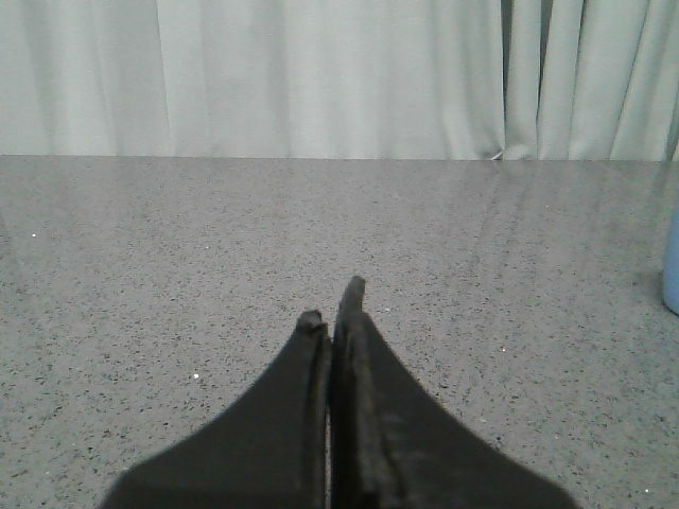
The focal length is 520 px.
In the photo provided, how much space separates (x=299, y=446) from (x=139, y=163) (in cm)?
80.1

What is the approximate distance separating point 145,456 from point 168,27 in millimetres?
625

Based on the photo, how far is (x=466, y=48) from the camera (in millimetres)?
775

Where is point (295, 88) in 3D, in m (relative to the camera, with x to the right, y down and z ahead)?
(-0.069, -0.219, 0.802)

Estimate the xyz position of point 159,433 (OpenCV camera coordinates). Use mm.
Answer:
(-110, 124, 320)

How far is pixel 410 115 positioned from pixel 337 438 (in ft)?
2.500

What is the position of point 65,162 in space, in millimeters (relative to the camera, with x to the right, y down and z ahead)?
(-418, -104, 797)

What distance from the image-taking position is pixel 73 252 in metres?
0.531

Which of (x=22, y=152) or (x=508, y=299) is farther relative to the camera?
(x=22, y=152)

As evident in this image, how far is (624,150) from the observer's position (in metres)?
0.855

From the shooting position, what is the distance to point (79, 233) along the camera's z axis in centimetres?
57.2

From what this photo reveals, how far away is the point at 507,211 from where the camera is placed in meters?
0.652

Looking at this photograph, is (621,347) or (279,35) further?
(279,35)

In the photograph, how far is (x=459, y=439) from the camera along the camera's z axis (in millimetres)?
72

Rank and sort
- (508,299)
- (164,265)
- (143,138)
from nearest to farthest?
(508,299)
(164,265)
(143,138)

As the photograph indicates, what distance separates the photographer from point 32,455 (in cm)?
30.3

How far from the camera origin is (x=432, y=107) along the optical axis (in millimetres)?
814

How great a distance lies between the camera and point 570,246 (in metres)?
0.564

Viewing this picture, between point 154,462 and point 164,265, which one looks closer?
point 154,462

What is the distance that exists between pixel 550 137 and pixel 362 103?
0.307m

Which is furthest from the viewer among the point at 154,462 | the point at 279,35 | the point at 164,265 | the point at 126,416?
the point at 279,35

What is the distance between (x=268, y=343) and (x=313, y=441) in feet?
1.103

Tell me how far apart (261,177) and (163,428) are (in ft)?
1.553
